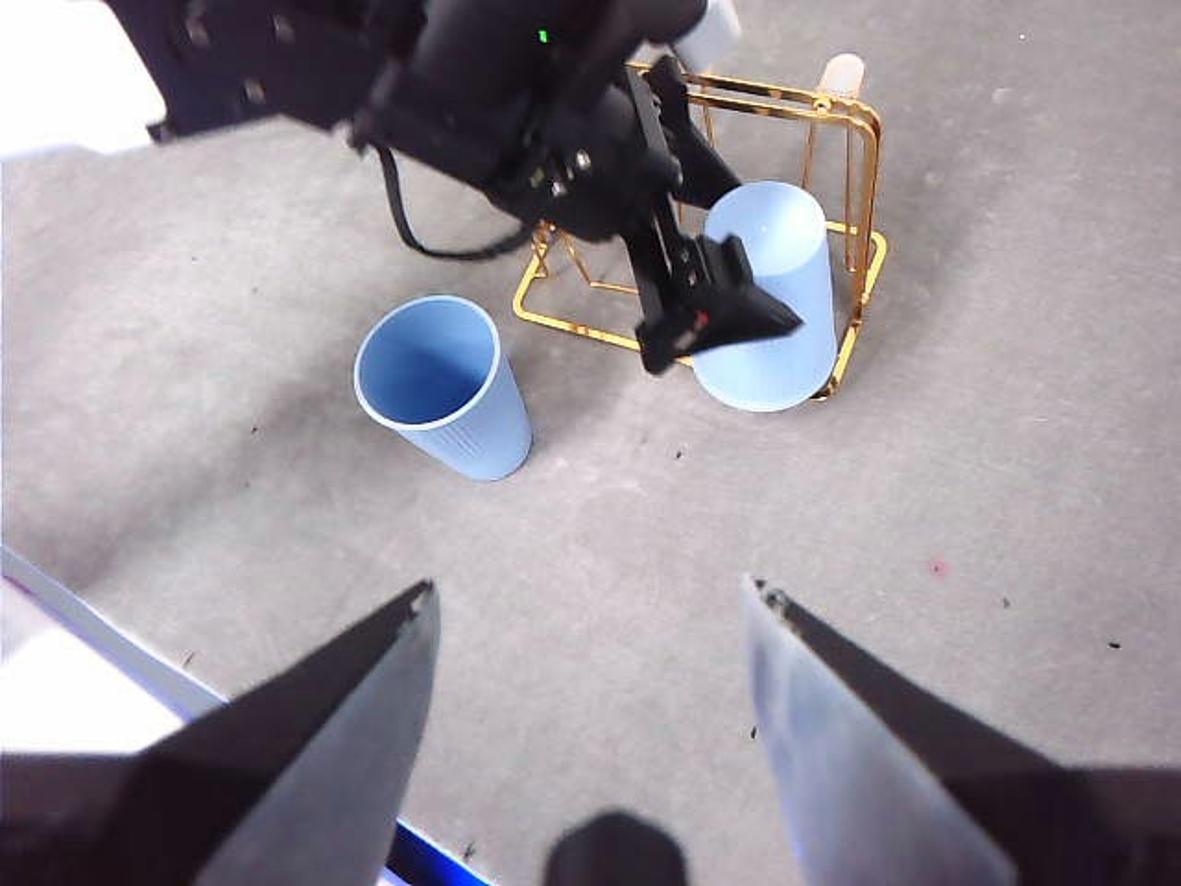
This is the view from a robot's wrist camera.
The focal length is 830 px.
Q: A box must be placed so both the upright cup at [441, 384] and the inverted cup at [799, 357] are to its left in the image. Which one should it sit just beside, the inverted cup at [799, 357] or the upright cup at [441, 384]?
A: The inverted cup
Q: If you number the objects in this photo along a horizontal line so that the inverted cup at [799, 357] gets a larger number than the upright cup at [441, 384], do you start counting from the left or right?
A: Left
